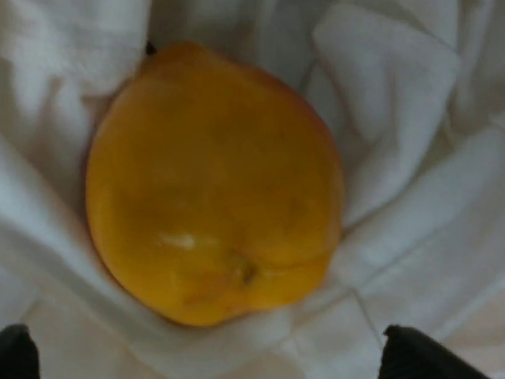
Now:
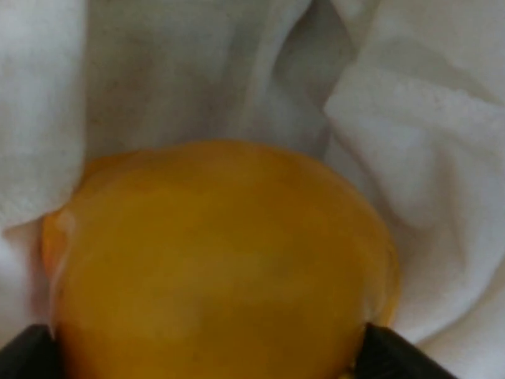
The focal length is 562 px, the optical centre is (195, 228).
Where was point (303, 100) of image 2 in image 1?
[299, 35]
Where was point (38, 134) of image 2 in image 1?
[118, 14]
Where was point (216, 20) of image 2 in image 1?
out of view
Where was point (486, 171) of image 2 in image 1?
[418, 82]
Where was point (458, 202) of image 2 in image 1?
[398, 106]
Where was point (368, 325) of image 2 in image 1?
on the gripper
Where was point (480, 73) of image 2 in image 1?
[421, 15]
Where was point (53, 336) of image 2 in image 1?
on the gripper
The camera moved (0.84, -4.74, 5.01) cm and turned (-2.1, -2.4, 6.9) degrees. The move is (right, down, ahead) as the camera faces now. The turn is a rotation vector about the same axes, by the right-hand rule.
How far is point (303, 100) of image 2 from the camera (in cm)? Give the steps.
Same point in image 1: (299, 35)
Lens distortion: small
Corrected for the turn = (299, 35) rotated by (2.1, 2.4, -6.9) degrees = (299, -3)
Shift in y = -3 - 100 = -103 px
Pixels from centre = -3 - 228 = -231 px
Depth = (focal length * move down - pixels from centre * move ahead) / shift = (562 * (-4.74) - (-231) * 5.01) / (-103) = (-2663.88 - (-1157.31)) / (-103) = -1506.57 / (-103) = 14.6 cm
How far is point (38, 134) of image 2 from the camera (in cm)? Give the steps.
Same point in image 1: (118, 14)
Lens distortion: small
Corrected for the turn = (118, 14) rotated by (2.1, 2.4, -6.9) degrees = (114, 1)
Shift in y = 1 - 134 = -133 px
Pixels from centre = 1 - 228 = -227 px
Depth = (focal length * move down - pixels from centre * move ahead) / shift = (562 * (-4.74) - (-227) * 5.01) / (-133) = (-2663.88 - (-1137.27)) / (-133) = -1526.61 / (-133) = 11.5 cm
